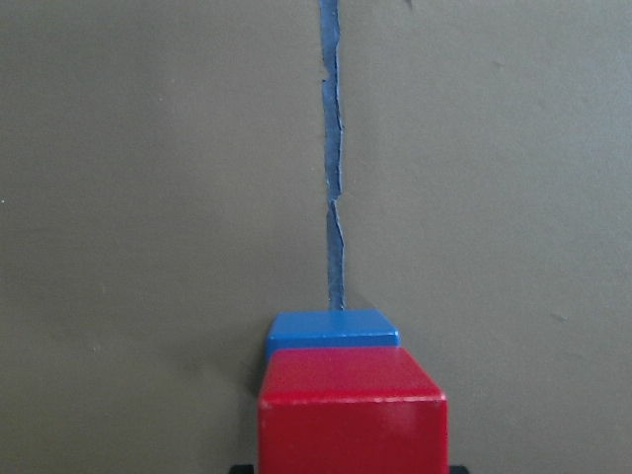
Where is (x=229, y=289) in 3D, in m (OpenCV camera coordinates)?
(-0.041, 0.024, 0.217)

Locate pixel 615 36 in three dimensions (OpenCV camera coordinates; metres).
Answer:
(0.146, -0.099, 0.222)

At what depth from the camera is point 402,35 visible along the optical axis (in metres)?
0.22

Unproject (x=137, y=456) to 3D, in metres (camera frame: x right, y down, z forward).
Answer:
(-0.084, 0.102, 0.216)

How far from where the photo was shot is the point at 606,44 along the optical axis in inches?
8.75

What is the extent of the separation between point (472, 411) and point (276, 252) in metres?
0.12

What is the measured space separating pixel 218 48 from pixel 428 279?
0.15 meters

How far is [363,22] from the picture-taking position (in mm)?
218

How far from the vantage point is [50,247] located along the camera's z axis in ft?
0.70

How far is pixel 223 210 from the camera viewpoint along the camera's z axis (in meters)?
0.22

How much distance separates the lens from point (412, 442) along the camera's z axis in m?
0.12

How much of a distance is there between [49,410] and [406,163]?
0.20 metres

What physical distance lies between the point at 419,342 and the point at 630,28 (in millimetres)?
185

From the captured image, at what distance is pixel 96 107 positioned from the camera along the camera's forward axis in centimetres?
21.4

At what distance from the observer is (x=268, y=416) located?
12.1 cm

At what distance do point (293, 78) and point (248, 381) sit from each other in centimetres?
14.5

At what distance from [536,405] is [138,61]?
0.823 ft

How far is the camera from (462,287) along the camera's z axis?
221mm
